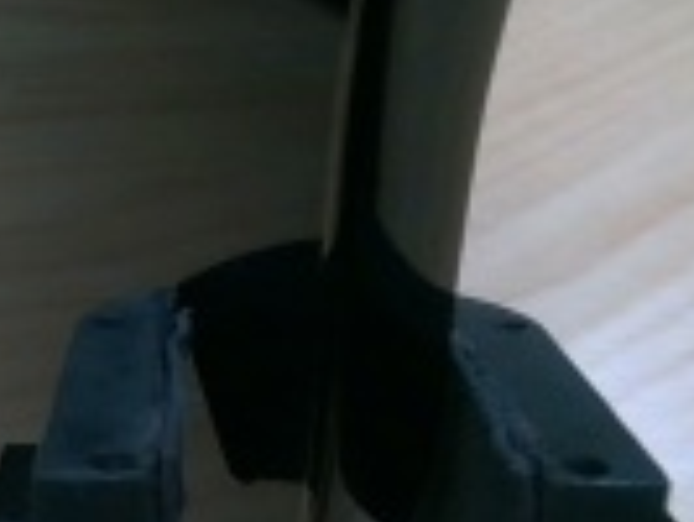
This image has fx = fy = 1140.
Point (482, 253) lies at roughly 229mm from the camera.
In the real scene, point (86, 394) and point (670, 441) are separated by 136mm, point to point.
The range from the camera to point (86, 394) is 82mm.
